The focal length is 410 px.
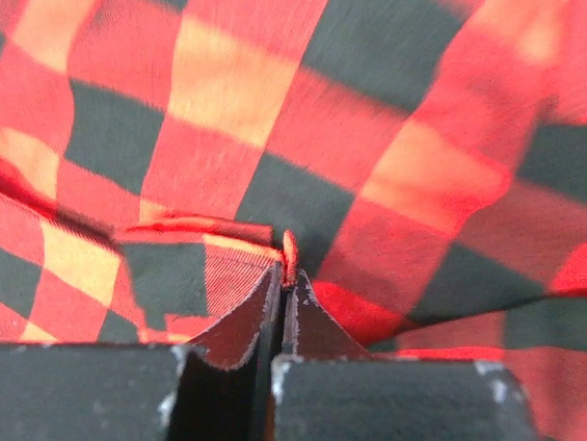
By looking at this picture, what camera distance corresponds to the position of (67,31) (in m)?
0.155

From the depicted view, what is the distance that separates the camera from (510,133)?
0.131 metres

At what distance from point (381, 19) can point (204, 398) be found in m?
0.118

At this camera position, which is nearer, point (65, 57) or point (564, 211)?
point (564, 211)

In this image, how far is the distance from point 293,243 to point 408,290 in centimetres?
4.9

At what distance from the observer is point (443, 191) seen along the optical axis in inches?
5.69

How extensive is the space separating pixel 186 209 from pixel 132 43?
65 millimetres

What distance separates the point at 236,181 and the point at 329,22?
6.9 centimetres

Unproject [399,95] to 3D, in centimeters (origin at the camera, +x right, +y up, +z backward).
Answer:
(3.4, 4.1, -13.1)

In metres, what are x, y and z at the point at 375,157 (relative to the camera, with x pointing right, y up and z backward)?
(0.030, 0.023, -0.148)

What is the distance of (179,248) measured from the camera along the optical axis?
173mm

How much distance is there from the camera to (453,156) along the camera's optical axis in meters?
0.135

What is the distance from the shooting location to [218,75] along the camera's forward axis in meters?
0.143

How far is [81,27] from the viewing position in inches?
5.97

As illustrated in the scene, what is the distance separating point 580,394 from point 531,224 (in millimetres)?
67

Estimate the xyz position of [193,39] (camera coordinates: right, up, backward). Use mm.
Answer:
(-33, 60, -136)

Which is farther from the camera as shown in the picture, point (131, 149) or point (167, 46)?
point (131, 149)

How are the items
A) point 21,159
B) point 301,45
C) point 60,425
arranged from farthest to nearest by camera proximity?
1. point 21,159
2. point 301,45
3. point 60,425

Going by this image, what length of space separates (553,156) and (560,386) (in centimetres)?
8.7

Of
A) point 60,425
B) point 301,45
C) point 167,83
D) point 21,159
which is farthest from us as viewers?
point 21,159

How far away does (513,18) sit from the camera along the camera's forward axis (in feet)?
0.416

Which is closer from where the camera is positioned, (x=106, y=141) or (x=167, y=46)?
(x=167, y=46)

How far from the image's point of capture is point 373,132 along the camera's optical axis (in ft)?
0.468
